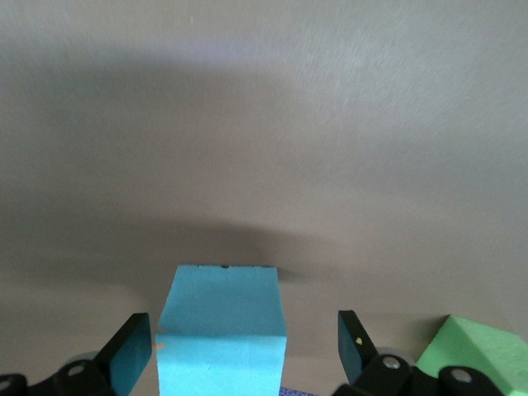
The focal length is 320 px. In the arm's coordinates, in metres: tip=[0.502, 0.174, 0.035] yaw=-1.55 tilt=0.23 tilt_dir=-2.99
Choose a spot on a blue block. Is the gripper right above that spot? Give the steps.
Blue block: at (221, 326)
Going straight down, the gripper lands at: (244, 315)
Offset right in the image ≈ -0.011 m
Offset up in the image ≈ 0.002 m
Image right, in the arm's axes = (cos(yaw), sin(yaw)) = (cos(-1.55), sin(-1.55)) = (0.021, -1.000)
Image up, in the arm's axes = (-sin(yaw), cos(yaw)) = (1.000, 0.021)
Move = offset right · image right + offset up · image up = -0.011 · (0.021, -1.000) + 0.002 · (1.000, 0.021) = (0.002, 0.011) m
New position = tip + move = (0.502, 0.174) + (0.002, 0.011) = (0.504, 0.185) m
Distance to move = √(0.002² + 0.011²) = 0.011 m
Lined up (within 0.02 m)? 0.011 < 0.02, so yes
